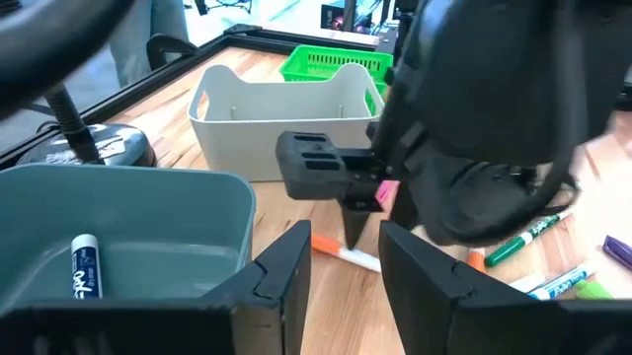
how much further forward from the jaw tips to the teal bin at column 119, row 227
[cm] 15 centimetres
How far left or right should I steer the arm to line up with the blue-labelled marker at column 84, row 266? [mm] left 189 millimetres
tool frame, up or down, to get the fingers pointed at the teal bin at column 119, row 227 down
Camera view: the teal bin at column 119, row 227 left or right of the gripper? left
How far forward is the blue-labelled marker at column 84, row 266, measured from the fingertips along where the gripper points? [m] 0.11 metres
